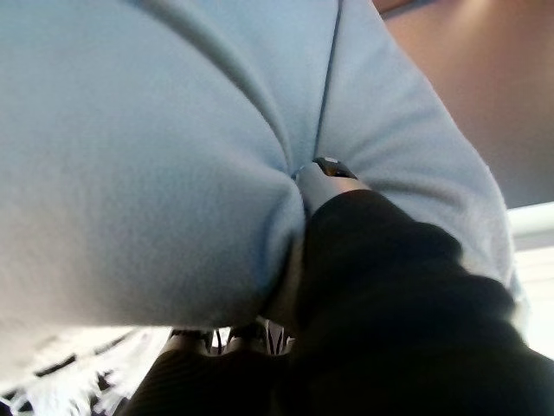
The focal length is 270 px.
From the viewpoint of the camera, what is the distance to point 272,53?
0.097 metres

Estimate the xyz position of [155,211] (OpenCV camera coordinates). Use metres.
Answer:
(-0.029, 0.000, 0.066)

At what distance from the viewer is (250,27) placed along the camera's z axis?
92mm

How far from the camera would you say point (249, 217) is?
0.237ft

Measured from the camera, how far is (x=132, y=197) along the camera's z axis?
0.211ft

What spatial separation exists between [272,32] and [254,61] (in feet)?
0.054

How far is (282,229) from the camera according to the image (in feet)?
0.245

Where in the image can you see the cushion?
(146,156)

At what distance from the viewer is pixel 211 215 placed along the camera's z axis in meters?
0.069

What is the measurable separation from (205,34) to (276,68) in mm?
28

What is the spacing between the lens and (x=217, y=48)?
0.083 meters

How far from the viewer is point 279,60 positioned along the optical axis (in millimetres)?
99

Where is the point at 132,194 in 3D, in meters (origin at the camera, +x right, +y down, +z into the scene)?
(-0.034, -0.004, 0.064)
